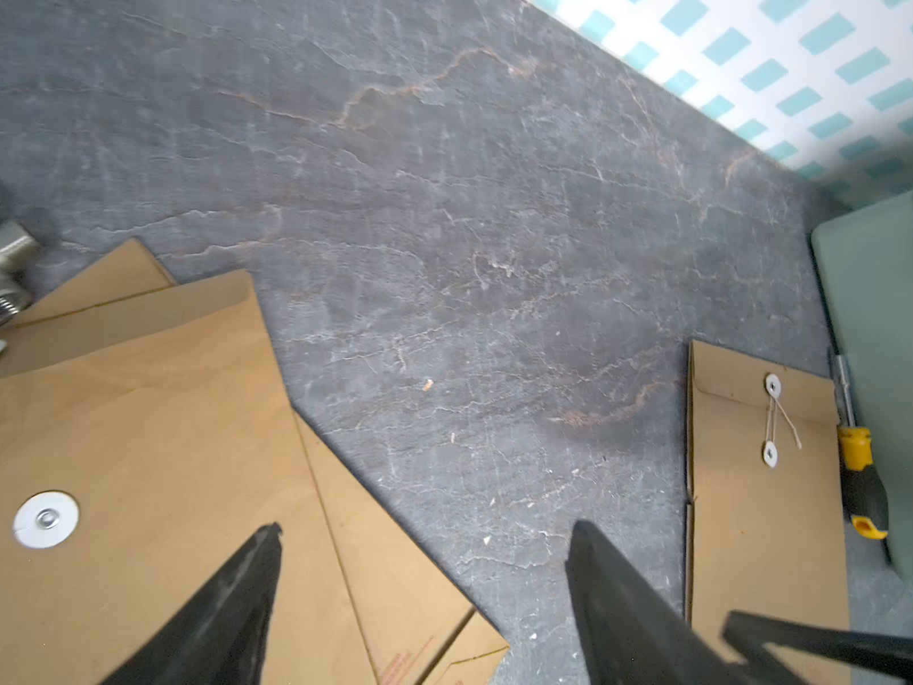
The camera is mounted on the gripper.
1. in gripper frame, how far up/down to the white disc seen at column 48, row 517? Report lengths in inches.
3 inches down
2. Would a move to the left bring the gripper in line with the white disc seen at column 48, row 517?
Yes
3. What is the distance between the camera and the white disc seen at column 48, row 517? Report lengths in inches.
7 inches
